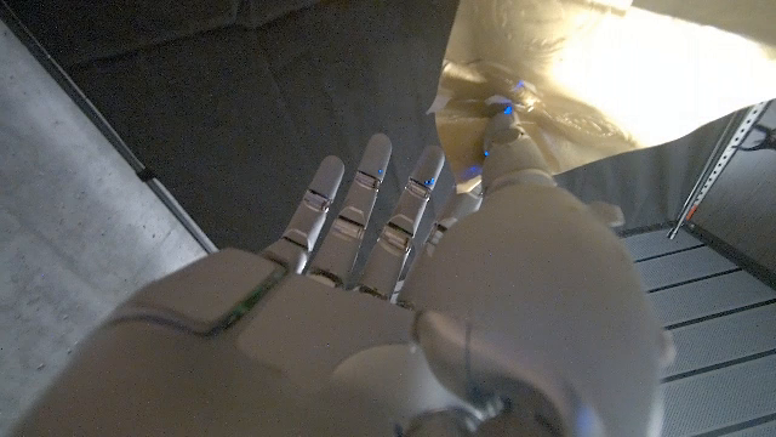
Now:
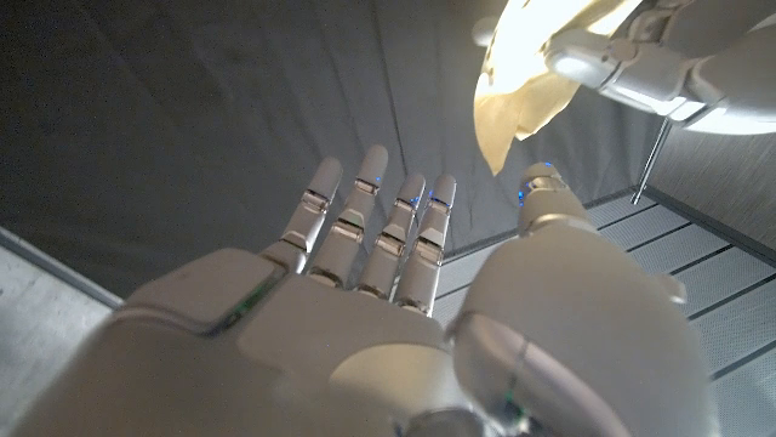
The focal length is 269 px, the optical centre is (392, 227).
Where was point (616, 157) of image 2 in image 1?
[654, 192]
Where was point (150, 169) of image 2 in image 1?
[270, 172]
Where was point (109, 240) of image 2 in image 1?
[229, 222]
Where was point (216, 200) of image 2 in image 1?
hidden
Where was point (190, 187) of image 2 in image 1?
[293, 187]
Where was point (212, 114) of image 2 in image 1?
[321, 136]
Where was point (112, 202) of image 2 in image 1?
[239, 193]
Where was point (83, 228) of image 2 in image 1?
[215, 211]
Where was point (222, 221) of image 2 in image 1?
hidden
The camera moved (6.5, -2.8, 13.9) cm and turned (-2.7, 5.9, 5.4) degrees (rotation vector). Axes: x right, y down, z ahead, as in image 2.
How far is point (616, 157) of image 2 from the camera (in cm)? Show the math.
In image 1: (654, 192)
Lens distortion: small
Without the rotation = (654, 192) rotated by (2.7, -5.9, -5.4) degrees = (602, 161)
Shift in x = 602 − 616 = -14 px
Pixels from centre = 602 − 392 = 210 px
Depth = (focal length × move right − pixels from centre × move ahead) / shift = (269 × 6.5 − 210 × 13.9) / (-14) = (1748.5 − 2919) / (-14) = -1170.5 / (-14) = 83.6 cm
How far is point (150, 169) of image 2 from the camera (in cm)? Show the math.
In image 1: (270, 172)
Lens distortion: small
Without the rotation = (270, 172) rotated by (2.7, -5.9, -5.4) degrees = (228, 169)
Shift in x = 228 − 150 = 78 px
Pixels from centre = 228 − 392 = -164 px
Depth = (focal length × move right − pixels from centre × move ahead) / shift = (269 × 6.5 − (-164) × 13.9) / 78 = (1748.5 − (-2279.6)) / 78 = 4028.1 / 78 = 51.6 cm
